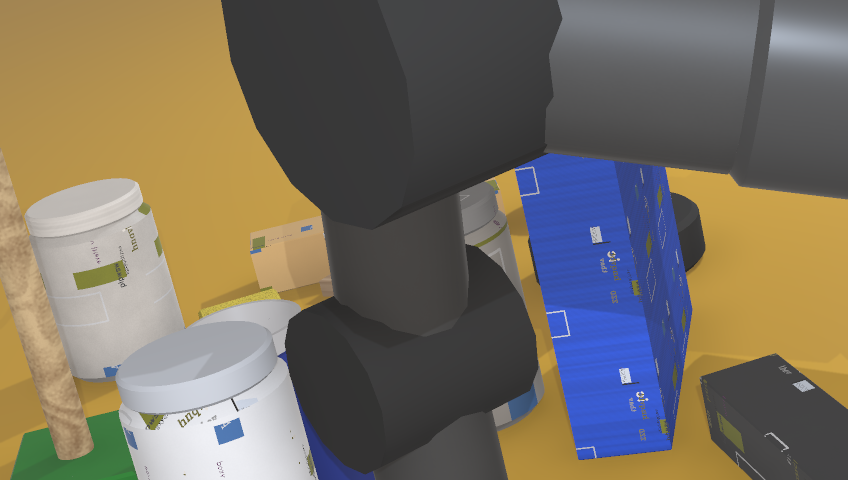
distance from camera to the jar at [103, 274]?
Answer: 1.219m
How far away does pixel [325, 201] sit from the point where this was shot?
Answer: 0.433m
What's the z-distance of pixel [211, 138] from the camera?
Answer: 1.870m
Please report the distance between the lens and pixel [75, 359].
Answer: 1.248m
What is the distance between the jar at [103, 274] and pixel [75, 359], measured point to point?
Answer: 0.071m
